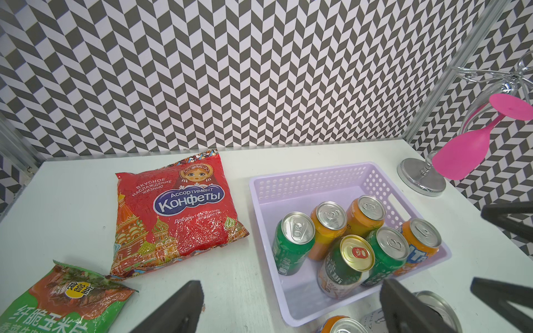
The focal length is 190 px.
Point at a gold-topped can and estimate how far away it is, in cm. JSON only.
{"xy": [350, 258], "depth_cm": 28.5}
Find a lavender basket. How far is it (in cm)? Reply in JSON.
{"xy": [287, 192], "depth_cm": 46.7}
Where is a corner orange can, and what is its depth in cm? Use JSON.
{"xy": [419, 231], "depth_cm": 33.1}
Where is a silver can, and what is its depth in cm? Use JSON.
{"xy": [372, 320], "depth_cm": 29.8}
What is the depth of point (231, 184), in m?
0.483
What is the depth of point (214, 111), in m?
0.499
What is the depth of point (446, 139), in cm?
70.9
